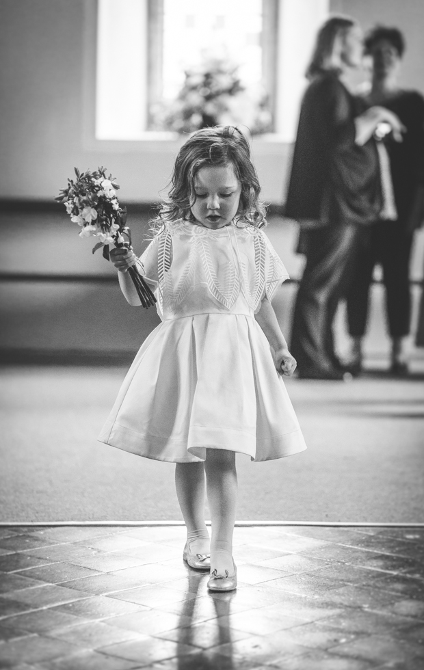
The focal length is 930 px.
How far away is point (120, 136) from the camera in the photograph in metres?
7.34

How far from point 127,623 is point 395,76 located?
19.9 ft

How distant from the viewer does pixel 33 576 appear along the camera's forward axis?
1.96 m

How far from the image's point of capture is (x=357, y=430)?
4133mm

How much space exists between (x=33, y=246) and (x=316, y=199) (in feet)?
7.42

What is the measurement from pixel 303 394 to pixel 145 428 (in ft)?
11.0

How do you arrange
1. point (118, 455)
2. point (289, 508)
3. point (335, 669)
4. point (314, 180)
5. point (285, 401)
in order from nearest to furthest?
point (335, 669) < point (285, 401) < point (289, 508) < point (118, 455) < point (314, 180)

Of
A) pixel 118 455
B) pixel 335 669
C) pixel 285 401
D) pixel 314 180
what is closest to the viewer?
pixel 335 669

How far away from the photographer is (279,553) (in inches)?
86.1

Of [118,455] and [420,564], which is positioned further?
[118,455]

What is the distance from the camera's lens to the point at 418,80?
280 inches

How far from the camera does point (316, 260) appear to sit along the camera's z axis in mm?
6328

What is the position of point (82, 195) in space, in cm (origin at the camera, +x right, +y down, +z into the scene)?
(-28, -30, 199)

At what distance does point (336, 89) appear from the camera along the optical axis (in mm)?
6246

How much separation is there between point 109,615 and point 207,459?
16.3 inches

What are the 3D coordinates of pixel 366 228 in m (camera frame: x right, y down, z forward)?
(1.09, -0.76, 6.61)

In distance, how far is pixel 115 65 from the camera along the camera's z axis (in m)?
7.41

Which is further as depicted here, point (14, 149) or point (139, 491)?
point (14, 149)

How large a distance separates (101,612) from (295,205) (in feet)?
16.3

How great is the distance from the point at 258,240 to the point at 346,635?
92cm

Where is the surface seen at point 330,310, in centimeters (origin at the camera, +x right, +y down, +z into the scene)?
(81, -17, 638)

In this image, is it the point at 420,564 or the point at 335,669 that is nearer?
the point at 335,669

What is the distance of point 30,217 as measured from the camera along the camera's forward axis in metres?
7.20
